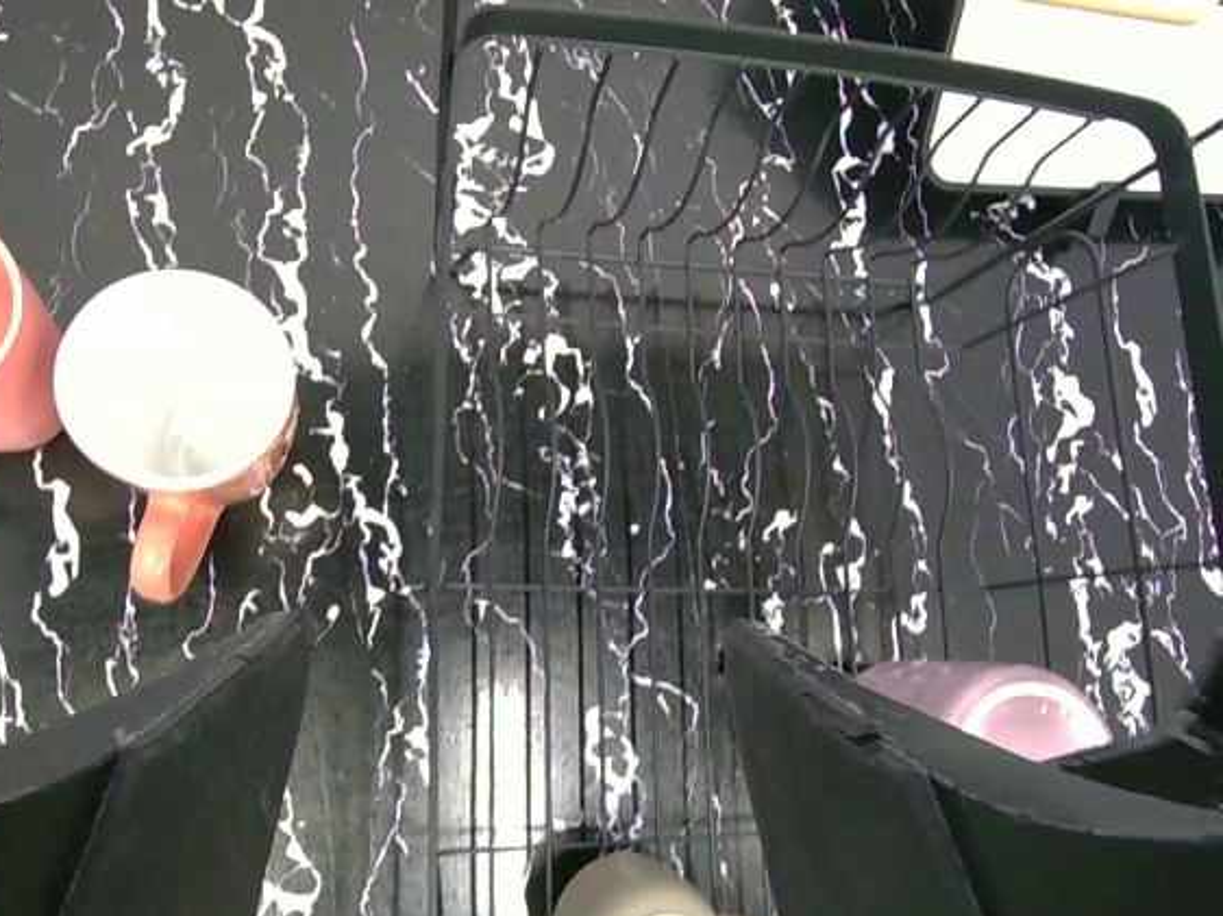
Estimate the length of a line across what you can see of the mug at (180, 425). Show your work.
Actual span ≈ 7.4 cm
Edges: (93, 462), (294, 378)
Span in pixels = √((294 − 93)² + (462 − 378)²) = 218 px
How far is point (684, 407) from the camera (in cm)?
45.1
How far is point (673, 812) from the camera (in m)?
0.415
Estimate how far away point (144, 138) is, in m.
0.419
